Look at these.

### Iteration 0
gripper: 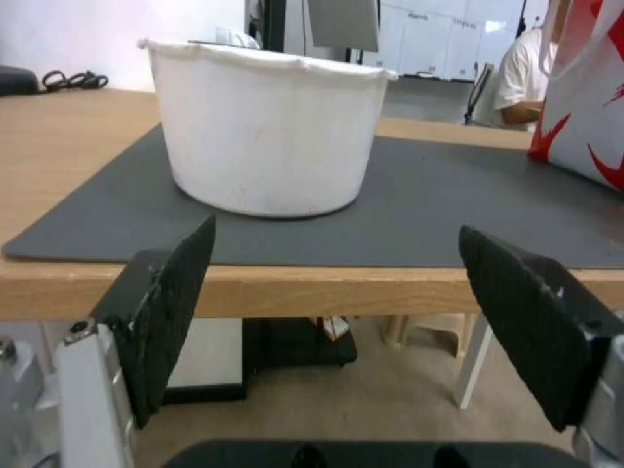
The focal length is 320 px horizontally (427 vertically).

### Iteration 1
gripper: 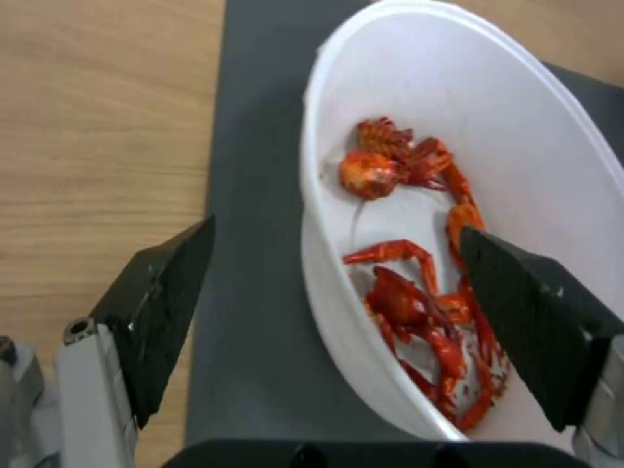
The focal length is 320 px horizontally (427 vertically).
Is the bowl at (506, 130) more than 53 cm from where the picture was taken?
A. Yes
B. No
B.
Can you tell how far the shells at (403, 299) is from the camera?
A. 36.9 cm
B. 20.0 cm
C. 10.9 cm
B.
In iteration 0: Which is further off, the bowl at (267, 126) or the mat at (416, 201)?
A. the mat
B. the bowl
A.
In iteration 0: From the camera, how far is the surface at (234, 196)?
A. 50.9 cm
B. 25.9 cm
B.
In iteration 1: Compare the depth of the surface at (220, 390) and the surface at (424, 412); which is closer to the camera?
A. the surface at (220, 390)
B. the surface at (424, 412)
B.
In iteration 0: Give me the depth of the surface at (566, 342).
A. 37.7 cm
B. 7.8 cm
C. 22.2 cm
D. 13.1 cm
B.
